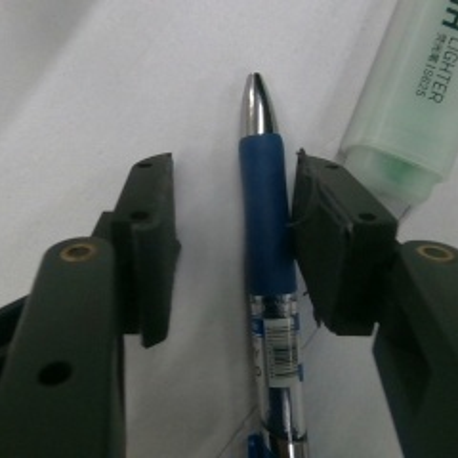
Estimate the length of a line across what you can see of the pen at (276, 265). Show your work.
Physical span ≈ 1.1 cm
Endpoints: (247, 267), (293, 264)
Apparent span = sqrt((293 - 247)^2 + (267 - 264)^2) = 46 px
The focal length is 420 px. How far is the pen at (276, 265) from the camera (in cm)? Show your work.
Depth = focal length * physical span / apparent span = 420 * 1.1 / 46 = 10.0 cm
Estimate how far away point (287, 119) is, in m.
0.108
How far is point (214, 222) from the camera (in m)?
0.108
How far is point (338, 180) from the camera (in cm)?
8.2
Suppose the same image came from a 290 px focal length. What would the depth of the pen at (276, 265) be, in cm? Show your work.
Depth = focal length * physical span / apparent span = 290 * 1.1 / 46 = 6.9 cm
